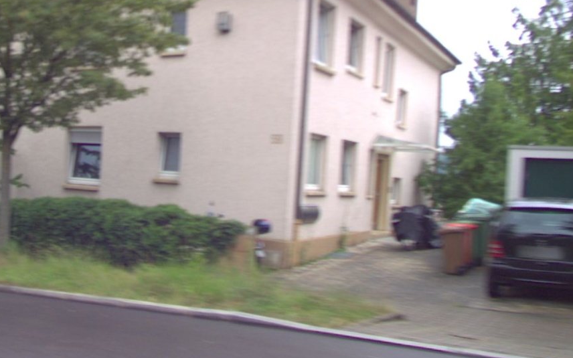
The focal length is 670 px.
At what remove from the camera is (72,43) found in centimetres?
960

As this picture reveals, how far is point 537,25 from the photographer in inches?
1228

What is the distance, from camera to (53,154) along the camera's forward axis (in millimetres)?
16994

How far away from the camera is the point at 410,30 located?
20940mm

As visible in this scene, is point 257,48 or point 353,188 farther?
point 353,188

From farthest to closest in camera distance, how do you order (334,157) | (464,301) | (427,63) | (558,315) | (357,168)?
(427,63) > (357,168) > (334,157) > (464,301) > (558,315)

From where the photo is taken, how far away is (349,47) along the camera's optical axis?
57.2 feet

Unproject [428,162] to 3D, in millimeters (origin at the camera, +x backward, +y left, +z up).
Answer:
(-24690, -4752, 565)

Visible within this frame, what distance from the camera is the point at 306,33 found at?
14625 mm

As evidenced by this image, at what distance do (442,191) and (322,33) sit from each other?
31.8ft

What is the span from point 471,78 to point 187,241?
24.8m

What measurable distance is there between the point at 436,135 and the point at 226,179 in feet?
43.9

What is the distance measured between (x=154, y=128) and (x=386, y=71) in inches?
314

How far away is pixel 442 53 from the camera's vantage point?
2466 centimetres

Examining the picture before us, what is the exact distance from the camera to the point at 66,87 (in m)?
10.9

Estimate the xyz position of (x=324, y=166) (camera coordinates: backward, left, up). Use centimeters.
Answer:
(-1629, -84, 30)

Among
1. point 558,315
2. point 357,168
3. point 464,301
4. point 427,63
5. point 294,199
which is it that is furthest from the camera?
point 427,63

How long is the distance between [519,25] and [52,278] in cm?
3098

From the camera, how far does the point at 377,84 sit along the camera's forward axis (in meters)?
19.3

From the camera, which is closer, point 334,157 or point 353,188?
point 334,157

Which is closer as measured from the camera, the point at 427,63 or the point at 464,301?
the point at 464,301

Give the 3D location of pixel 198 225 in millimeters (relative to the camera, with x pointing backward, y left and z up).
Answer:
(-12951, 1718, -886)

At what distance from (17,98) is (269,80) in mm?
5930
